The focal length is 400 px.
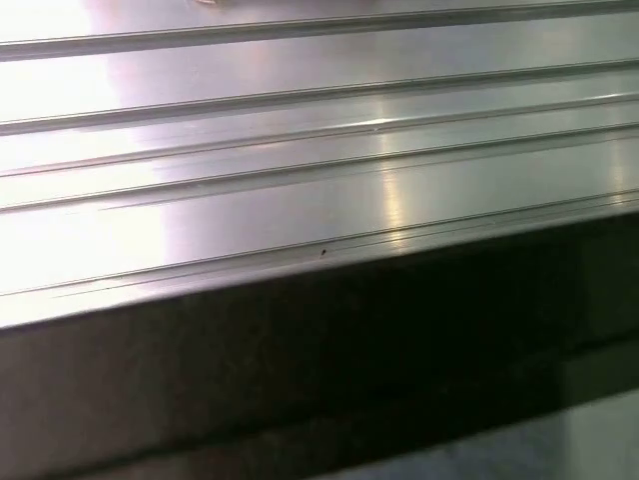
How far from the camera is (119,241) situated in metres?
0.181

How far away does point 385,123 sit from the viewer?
20.2cm

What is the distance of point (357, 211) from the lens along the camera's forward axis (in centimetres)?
19.4

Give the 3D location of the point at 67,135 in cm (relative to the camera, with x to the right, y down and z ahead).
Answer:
(-11.7, -5.1, 18.3)

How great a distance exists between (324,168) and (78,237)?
0.390ft

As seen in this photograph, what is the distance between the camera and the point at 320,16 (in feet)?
0.684

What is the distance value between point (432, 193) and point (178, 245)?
0.413 ft

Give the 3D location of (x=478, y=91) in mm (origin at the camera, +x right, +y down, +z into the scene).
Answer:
(86, -83, 211)

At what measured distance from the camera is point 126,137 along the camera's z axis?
0.186 meters

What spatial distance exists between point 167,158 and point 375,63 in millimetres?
117

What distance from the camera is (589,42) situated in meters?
0.224

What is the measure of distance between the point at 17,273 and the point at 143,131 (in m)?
0.084

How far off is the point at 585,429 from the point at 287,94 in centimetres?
21.8

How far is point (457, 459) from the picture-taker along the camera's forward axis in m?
0.176

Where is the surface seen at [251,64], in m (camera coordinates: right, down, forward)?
(-0.034, -0.091, 0.199)

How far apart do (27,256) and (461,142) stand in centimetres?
21.3

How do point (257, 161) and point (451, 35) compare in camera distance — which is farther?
point (451, 35)

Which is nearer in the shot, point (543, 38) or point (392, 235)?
point (392, 235)

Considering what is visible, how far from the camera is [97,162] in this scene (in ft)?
0.600

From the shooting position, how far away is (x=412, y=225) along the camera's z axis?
19.5 centimetres
